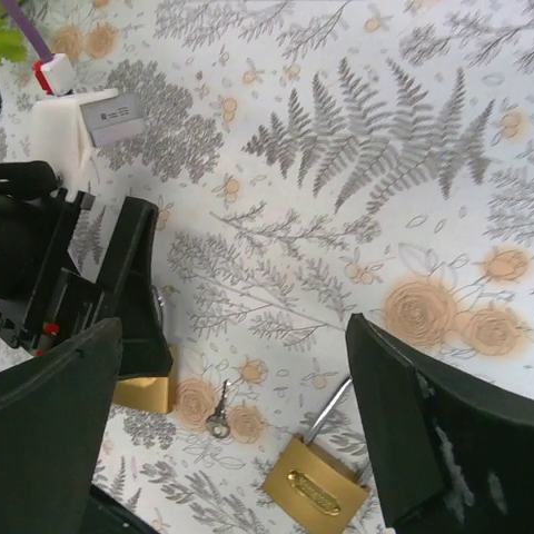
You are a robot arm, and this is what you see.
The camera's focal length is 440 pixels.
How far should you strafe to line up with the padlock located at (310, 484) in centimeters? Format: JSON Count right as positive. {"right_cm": 4.8}
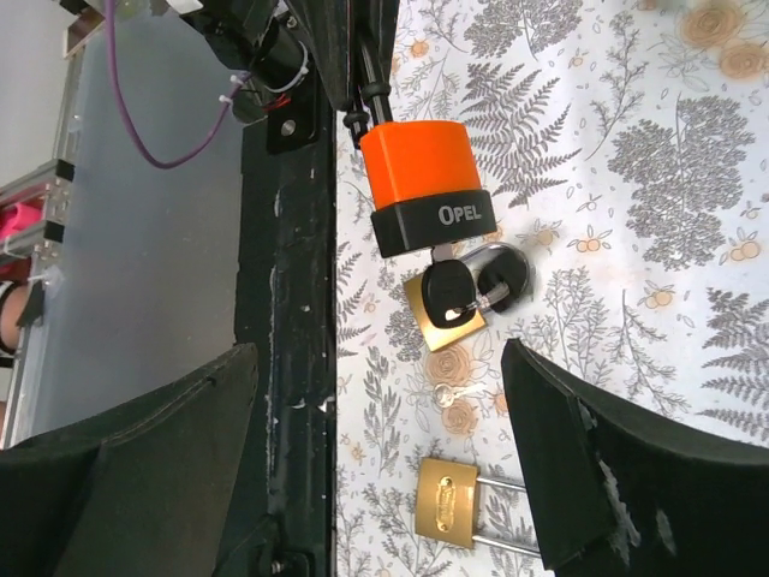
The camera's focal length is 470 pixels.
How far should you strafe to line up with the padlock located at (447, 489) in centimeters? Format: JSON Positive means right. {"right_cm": 4.8}
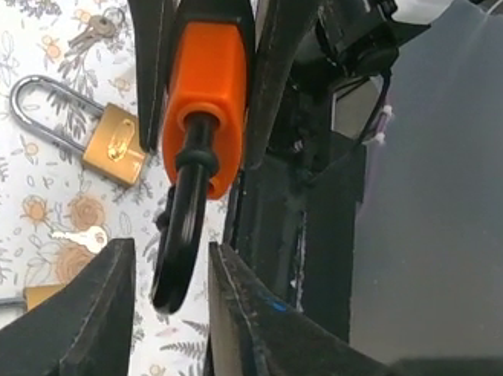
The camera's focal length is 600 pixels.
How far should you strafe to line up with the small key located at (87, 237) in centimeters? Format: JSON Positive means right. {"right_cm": -6.5}
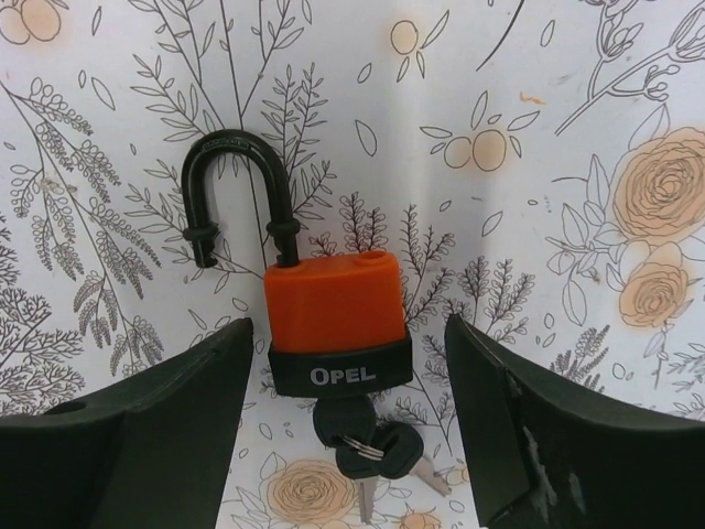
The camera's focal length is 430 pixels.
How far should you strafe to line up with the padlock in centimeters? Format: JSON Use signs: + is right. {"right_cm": -0.2}
